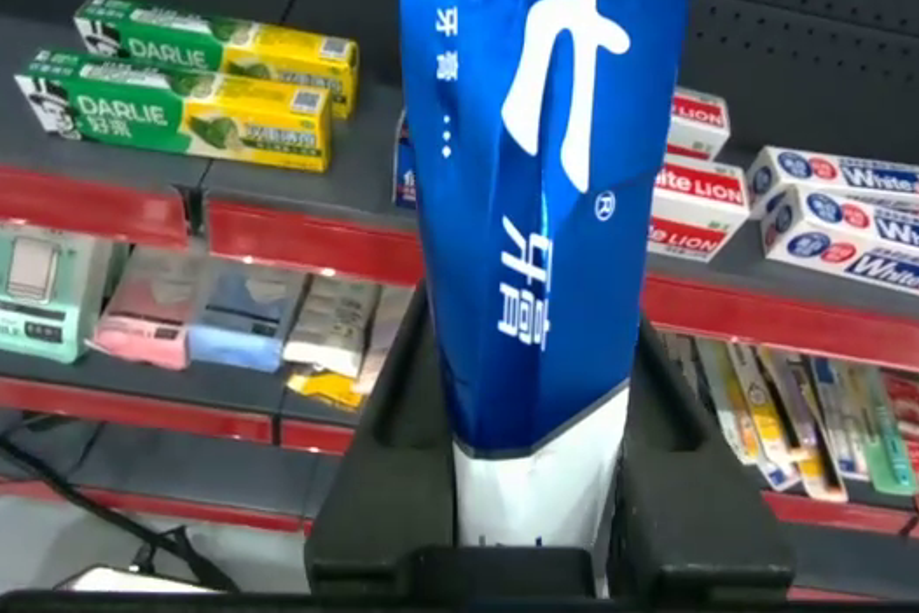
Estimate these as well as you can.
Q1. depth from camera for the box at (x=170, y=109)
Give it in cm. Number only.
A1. 36.7

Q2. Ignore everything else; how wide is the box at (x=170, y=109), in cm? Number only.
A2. 5.3

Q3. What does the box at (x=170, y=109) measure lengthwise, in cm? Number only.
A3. 19.0

